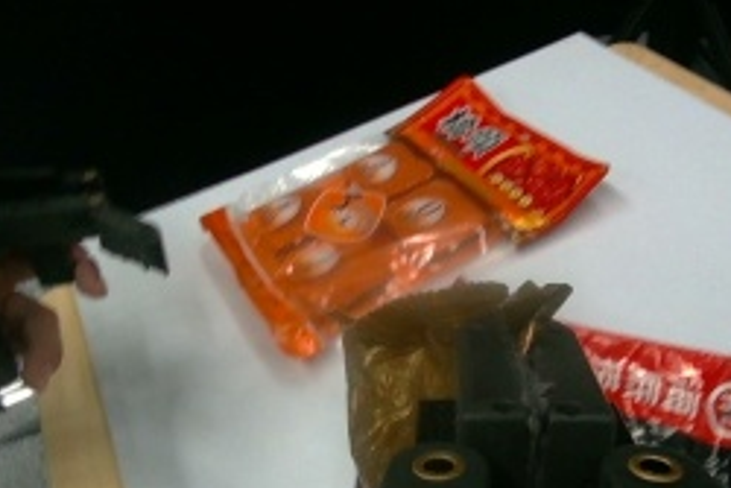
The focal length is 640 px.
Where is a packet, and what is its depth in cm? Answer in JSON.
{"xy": [466, 185], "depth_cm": 46.1}
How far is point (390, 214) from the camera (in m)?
0.442
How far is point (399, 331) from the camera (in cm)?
13.5
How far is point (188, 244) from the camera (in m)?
0.483
